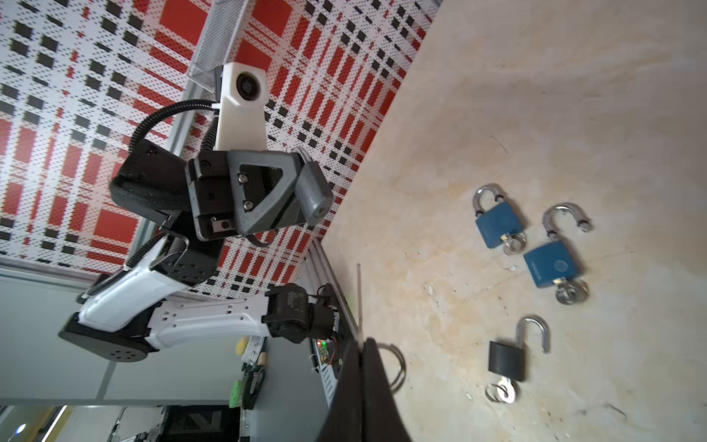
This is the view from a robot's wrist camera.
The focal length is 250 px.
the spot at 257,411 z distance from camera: 707 millimeters
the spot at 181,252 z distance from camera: 295 millimeters
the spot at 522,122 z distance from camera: 332 millimeters
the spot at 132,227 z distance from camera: 611 millimeters
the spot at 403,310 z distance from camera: 396 millimeters
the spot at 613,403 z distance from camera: 191 millimeters
